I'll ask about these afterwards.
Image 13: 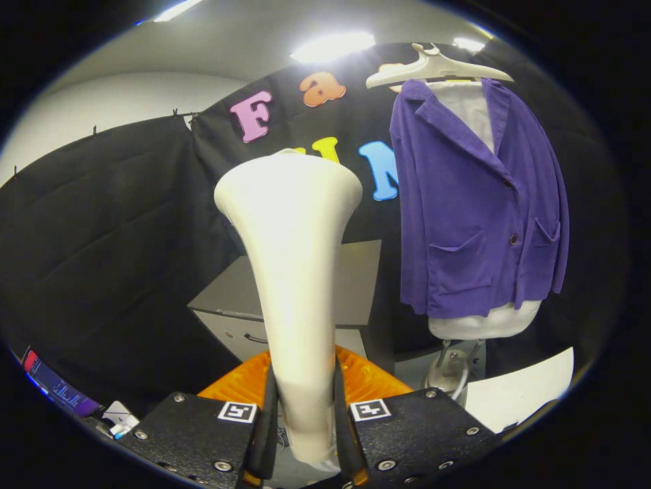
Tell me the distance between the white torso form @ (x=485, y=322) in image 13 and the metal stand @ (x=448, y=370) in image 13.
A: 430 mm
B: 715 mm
B: 715 mm
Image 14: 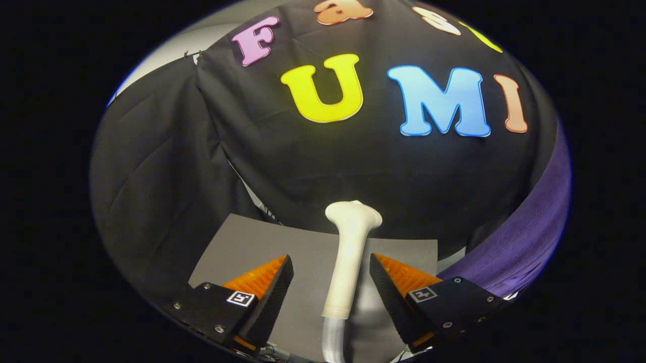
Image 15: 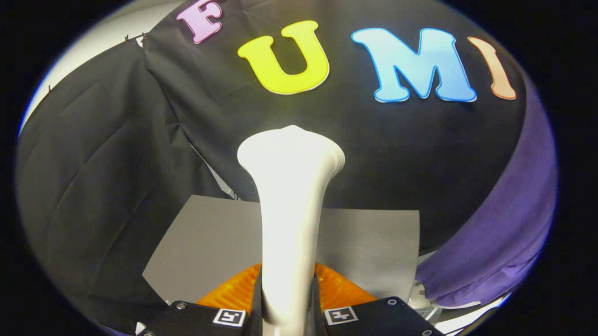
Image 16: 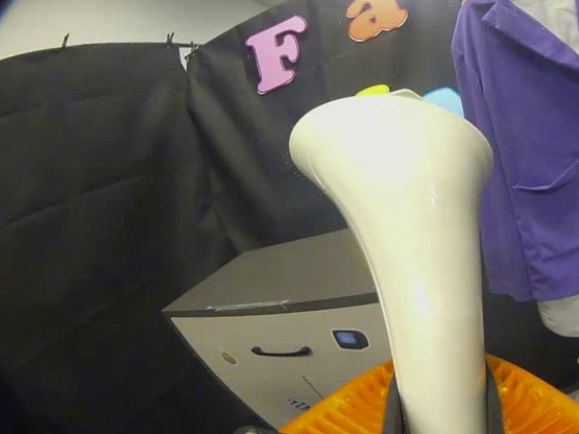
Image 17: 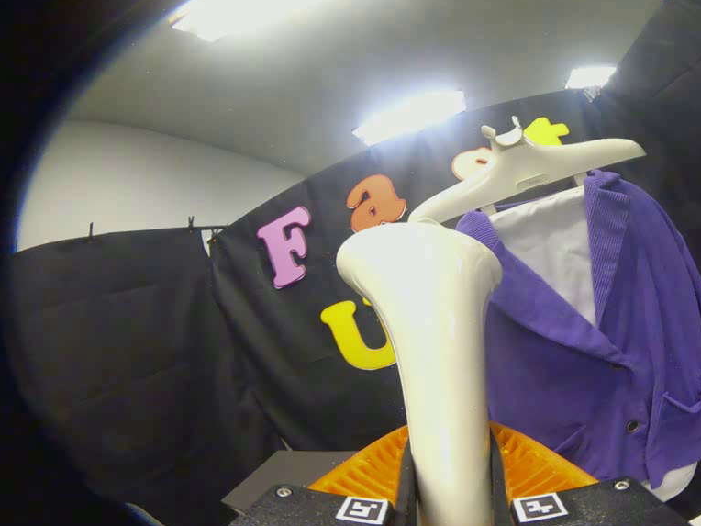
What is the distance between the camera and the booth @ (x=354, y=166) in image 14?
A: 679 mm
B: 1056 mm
A: 679 mm
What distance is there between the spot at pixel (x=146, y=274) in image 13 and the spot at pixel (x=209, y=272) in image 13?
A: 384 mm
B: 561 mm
A: 384 mm
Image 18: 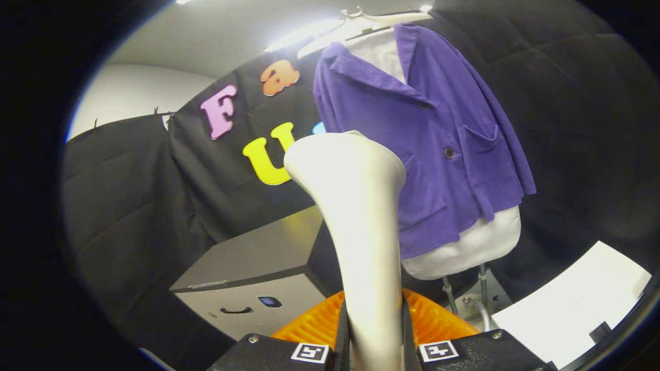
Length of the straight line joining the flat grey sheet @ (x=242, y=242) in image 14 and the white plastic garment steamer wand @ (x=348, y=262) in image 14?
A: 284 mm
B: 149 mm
A: 284 mm
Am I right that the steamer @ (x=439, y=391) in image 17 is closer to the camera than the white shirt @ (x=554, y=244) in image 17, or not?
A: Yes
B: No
A: Yes
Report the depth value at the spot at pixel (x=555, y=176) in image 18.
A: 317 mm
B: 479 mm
B: 479 mm
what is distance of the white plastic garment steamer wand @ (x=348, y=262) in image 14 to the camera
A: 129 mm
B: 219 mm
B: 219 mm
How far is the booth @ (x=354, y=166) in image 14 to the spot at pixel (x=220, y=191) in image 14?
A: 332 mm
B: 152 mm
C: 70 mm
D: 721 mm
D: 721 mm
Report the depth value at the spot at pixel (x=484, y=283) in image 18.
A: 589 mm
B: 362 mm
A: 589 mm
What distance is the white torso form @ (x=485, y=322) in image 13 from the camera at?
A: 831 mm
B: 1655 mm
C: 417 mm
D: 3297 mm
C: 417 mm
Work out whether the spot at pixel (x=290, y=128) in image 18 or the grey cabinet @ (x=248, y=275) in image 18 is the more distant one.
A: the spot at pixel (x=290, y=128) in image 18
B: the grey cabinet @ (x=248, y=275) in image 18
A: the spot at pixel (x=290, y=128) in image 18
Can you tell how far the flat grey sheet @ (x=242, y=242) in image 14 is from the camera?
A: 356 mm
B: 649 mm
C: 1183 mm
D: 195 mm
A: 356 mm
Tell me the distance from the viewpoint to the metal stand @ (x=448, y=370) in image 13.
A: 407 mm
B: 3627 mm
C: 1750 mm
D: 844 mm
D: 844 mm
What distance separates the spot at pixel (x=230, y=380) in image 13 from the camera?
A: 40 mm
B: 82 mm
B: 82 mm
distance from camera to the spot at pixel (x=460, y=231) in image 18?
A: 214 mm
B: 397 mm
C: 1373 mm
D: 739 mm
B: 397 mm
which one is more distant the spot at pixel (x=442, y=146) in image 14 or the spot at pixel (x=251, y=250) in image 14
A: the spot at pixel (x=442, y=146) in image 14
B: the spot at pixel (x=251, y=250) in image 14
A: the spot at pixel (x=442, y=146) in image 14
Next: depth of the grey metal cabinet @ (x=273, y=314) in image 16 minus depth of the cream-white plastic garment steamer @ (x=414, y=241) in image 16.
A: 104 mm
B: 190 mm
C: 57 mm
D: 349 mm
D: 349 mm
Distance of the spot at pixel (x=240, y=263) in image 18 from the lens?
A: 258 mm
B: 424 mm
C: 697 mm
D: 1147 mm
B: 424 mm
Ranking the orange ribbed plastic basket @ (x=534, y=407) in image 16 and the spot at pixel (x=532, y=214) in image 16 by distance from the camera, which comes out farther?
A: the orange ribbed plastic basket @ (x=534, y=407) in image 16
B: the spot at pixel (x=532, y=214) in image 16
B: the spot at pixel (x=532, y=214) in image 16
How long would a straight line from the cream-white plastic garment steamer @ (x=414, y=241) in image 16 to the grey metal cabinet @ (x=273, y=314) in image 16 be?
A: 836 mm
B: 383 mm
B: 383 mm
